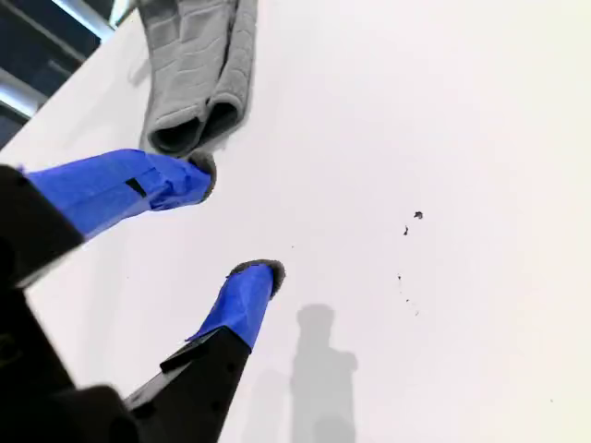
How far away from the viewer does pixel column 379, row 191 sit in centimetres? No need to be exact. 16 cm
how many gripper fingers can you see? There are two gripper fingers in view.
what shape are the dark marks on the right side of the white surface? small irregular specks
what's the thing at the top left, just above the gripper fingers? It looks like a folded grey cloth or towel.
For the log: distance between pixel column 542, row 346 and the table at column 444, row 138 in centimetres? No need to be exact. 7 cm
